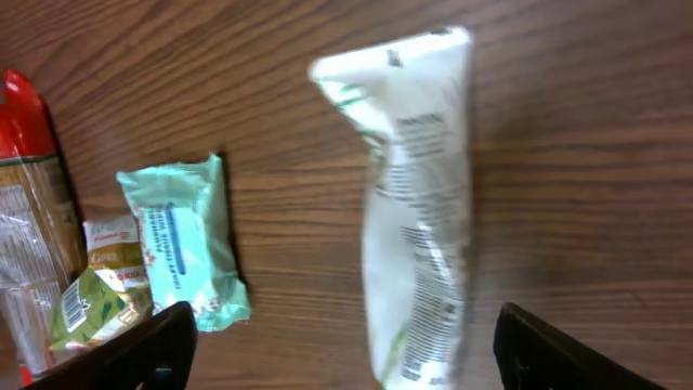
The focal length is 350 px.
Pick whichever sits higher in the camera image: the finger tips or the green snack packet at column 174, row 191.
The green snack packet at column 174, row 191
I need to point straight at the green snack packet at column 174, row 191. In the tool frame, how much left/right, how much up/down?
Left 111 mm and down 23 mm
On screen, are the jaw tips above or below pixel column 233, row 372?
Above
